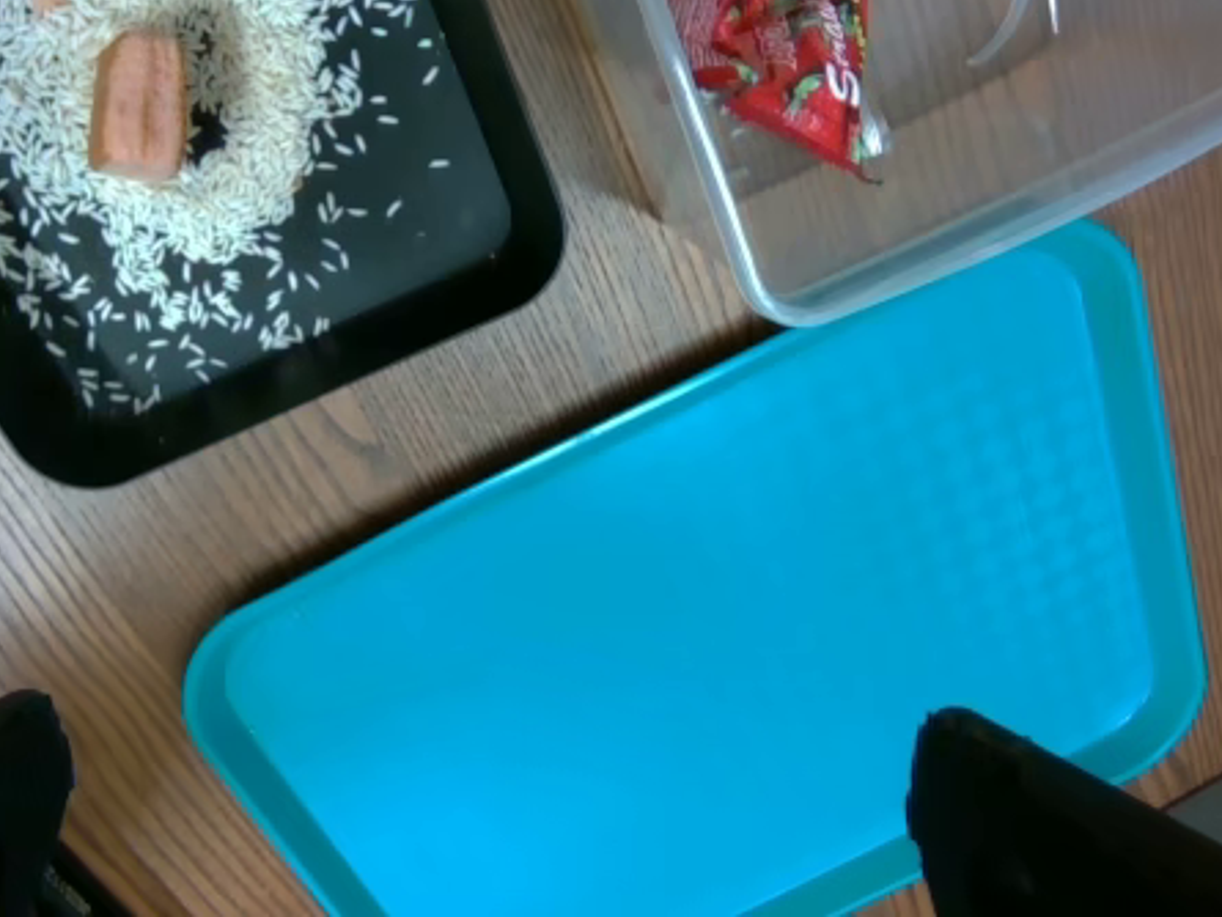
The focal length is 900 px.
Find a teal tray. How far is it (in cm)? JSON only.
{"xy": [564, 712], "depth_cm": 39.0}
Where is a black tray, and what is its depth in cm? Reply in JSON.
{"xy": [413, 300], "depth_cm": 31.5}
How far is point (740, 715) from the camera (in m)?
0.41
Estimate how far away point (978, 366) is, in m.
0.36
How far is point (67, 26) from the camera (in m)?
0.27
